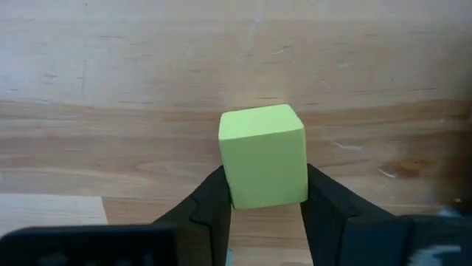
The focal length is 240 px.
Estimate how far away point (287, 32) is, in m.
0.093
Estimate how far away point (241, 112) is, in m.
0.102
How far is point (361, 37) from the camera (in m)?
0.092
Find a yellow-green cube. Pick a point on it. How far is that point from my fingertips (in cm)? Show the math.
Where the fingertips would meet: at (263, 174), depth ≈ 10.9 cm
Yellow-green cube: at (263, 154), depth ≈ 8.4 cm
Forward = object depth − fingertip depth = 8.4 − 10.9 = -2.5 cm
Right of the fingertips ≈ -0.2 cm
Down from the fingertips ≈ -1.1 cm
Straight-line distance = √(forward² + right² + down²) = √((-2.5)² + (-0.2)² + (-1.1)²) = 2.7 cm
